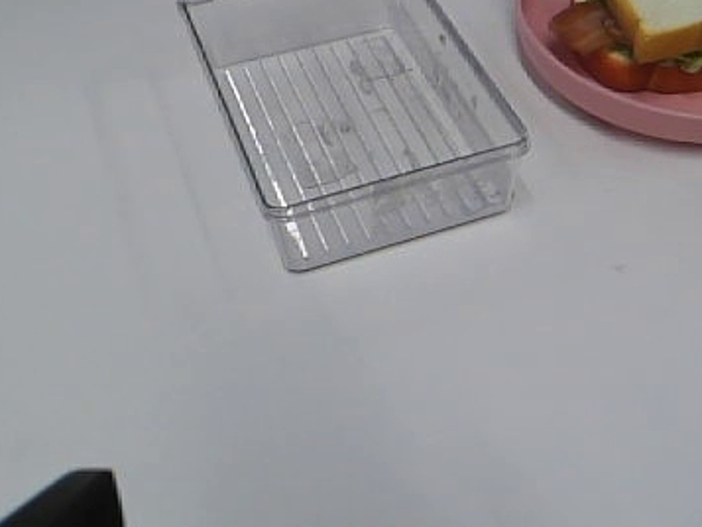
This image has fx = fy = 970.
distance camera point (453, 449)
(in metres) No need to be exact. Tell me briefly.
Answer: The distance between the lens and point (453, 449) is 0.40 metres.
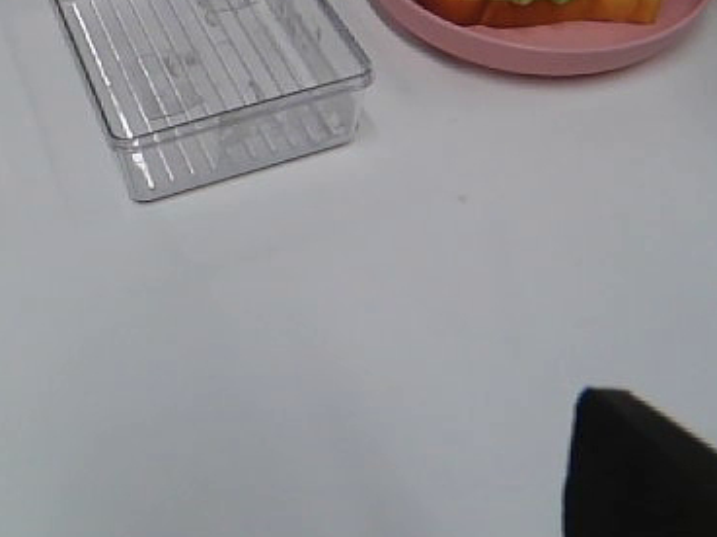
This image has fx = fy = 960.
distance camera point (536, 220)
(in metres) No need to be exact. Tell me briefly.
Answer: The distance between the lens and point (536, 220) is 0.47 metres.
